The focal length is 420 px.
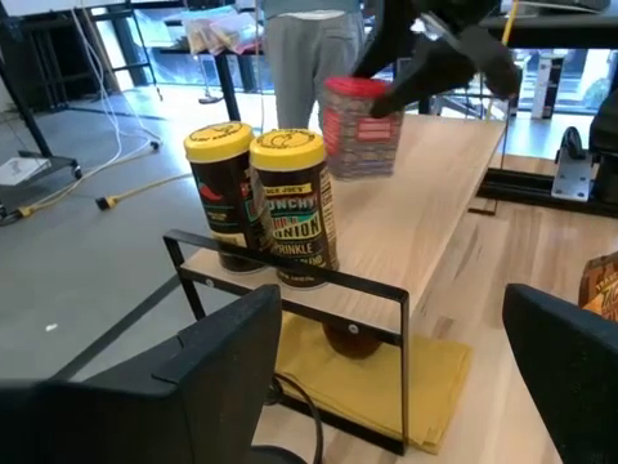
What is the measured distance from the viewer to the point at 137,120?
376.6cm

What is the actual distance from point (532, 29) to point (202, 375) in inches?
41.53

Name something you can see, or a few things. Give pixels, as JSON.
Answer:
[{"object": "yellow-lidded jars", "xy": [260, 193]}]

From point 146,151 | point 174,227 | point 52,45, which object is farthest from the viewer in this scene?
point 52,45

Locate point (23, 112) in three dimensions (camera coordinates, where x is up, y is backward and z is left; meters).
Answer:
(0.769, -2.861, 1.834)

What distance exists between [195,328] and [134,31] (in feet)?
14.896

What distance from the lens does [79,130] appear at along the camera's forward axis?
370.5cm

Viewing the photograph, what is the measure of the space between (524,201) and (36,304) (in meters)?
1.950

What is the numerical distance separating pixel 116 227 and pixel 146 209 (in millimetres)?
193

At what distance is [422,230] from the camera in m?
0.358

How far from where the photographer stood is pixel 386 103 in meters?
0.333

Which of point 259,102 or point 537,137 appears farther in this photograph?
point 259,102

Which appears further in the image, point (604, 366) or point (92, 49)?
point (92, 49)

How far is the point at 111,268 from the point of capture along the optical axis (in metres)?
1.996

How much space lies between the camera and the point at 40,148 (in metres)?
2.916

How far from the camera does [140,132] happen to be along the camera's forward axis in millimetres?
3501

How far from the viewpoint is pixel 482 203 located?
0.650m

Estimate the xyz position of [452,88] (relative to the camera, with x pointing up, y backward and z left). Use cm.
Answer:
(11.5, -32.5, -11.5)
